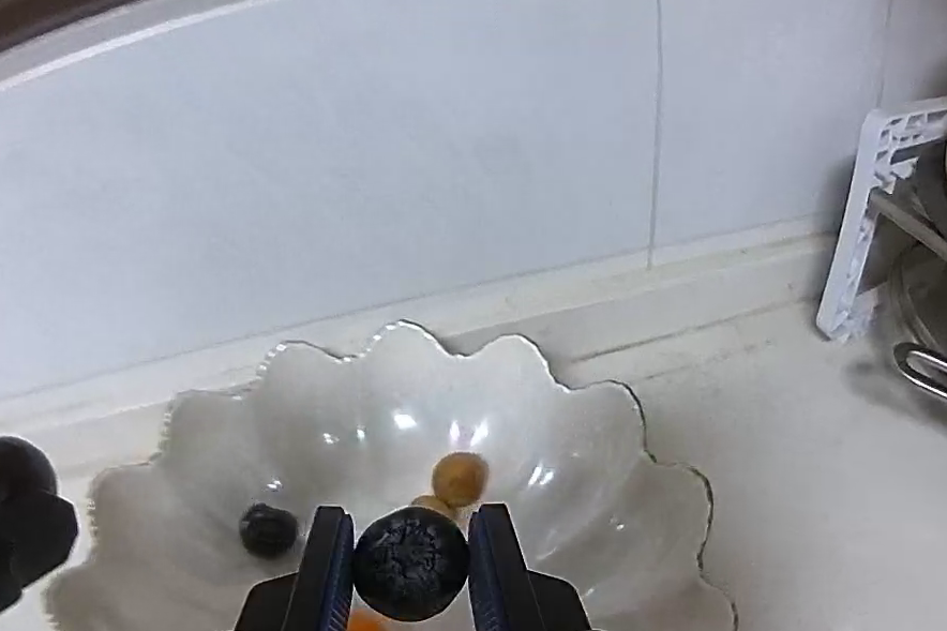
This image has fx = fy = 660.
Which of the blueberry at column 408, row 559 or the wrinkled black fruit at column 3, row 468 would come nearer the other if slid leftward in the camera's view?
the blueberry
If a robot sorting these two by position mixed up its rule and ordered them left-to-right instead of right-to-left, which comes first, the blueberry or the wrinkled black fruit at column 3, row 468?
the wrinkled black fruit
